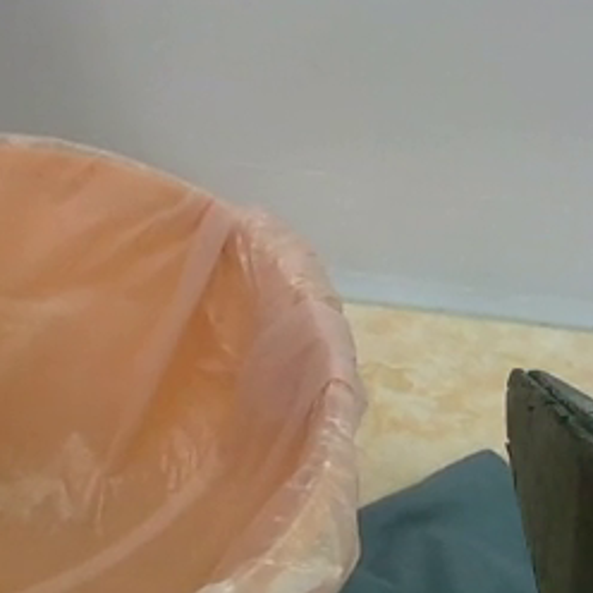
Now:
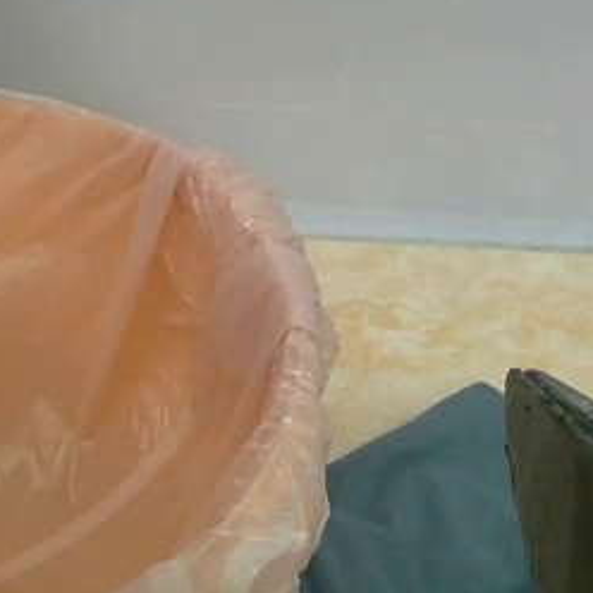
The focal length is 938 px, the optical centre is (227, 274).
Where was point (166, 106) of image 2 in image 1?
[199, 164]
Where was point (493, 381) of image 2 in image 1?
[498, 443]
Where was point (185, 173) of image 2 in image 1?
[235, 230]
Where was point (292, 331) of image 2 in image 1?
[333, 382]
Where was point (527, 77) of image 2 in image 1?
[545, 160]
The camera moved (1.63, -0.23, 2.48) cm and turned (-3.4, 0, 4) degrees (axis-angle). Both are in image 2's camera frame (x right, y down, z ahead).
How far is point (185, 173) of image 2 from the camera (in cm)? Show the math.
Same point in image 1: (235, 230)
Lens distortion: small
With the camera's turn undone = (235, 230) rotated by (3.4, 0, -4) degrees = (230, 174)
Parallax in x = 230 − 185 = 45 px
Pixels from centre = 230 − 227 = 3 px
Depth = (focal length × move right − pixels from centre × move ahead) / parallax = (938 × 1.63 − 3 × 2.48) / 45 = (1528.94 − 7.44) / 45 = 1521.5 / 45 = 33.8 cm
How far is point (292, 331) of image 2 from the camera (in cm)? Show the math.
Same point in image 1: (333, 382)
Lens distortion: small
With the camera's turn undone = (333, 382) rotated by (3.4, 0, -4) degrees = (338, 318)
Parallax in x = 338 − 292 = 46 px
Pixels from centre = 338 − 227 = 111 px
Depth = (focal length × move right − pixels from centre × move ahead) / parallax = (938 × 1.63 − 111 × 2.48) / 46 = (1528.94 − 275.28) / 46 = 1253.66 / 46 = 27.3 cm
